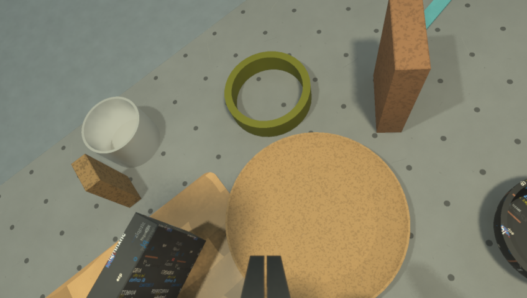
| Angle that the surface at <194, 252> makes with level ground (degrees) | 90° |
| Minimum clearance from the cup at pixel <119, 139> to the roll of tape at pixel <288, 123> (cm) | 8.5 centimeters |
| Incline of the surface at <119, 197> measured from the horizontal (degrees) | 90° |
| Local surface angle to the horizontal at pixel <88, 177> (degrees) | 0° |
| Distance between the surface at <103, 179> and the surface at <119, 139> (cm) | 9.9 centimeters |
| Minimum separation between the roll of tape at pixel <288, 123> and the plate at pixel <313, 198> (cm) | 1.2 centimeters |
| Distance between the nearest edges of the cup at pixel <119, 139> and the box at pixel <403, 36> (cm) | 23.4 centimeters |
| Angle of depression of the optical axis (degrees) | 67° |
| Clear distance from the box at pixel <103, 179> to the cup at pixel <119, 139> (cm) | 0.9 centimeters |
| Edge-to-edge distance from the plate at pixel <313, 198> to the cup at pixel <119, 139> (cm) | 10.6 centimeters |
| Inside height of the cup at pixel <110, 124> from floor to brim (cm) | 4.7 centimeters |
